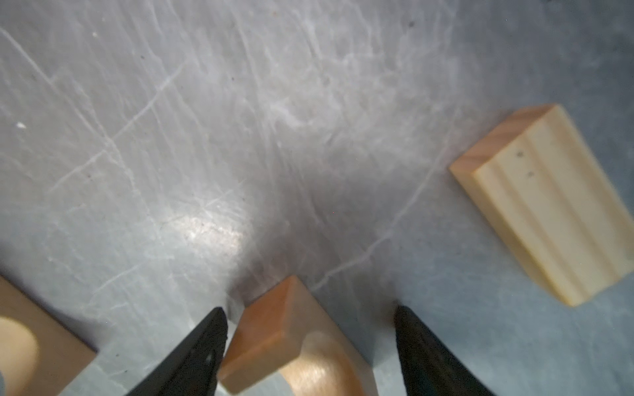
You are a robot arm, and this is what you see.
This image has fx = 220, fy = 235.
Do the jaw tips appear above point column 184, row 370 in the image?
Yes.
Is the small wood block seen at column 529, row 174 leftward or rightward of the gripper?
Right, that's it.
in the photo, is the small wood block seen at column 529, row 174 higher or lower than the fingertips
The small wood block seen at column 529, row 174 is higher in the photo.
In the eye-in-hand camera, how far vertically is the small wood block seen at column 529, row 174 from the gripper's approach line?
That's 2.4 inches up, gripper frame.
